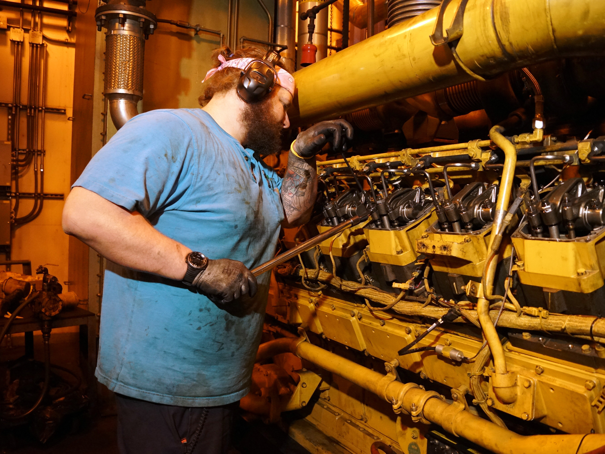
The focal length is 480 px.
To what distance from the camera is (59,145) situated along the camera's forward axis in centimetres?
605

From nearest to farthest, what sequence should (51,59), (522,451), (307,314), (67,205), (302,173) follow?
(67,205), (522,451), (302,173), (307,314), (51,59)

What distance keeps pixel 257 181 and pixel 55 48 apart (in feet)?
18.4

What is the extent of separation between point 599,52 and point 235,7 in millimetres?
3301

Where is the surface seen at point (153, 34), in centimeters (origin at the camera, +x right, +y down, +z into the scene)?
(-114, -147, 369)

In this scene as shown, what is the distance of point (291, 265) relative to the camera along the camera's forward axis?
2832 mm

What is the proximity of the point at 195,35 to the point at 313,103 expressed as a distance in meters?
2.15

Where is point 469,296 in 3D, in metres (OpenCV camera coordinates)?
(0.61, 0.25, 1.76)

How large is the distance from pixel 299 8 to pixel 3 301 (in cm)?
310

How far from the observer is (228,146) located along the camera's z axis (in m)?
1.59

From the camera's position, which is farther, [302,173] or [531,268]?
[302,173]

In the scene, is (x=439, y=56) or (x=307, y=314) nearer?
(x=439, y=56)

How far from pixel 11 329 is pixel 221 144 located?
252cm

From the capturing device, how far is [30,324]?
329 cm

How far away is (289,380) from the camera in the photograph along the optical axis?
291 centimetres

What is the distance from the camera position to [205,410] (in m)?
1.55

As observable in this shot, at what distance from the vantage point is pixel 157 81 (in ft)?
12.2

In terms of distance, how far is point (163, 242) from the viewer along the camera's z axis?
1332mm

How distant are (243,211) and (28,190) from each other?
17.7 feet

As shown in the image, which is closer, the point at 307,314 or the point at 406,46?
the point at 406,46

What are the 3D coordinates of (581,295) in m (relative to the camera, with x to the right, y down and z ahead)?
(0.82, 0.20, 1.42)

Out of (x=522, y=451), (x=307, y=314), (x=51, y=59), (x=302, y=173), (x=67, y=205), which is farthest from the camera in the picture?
(x=51, y=59)

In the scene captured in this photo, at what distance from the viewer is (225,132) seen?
1662mm
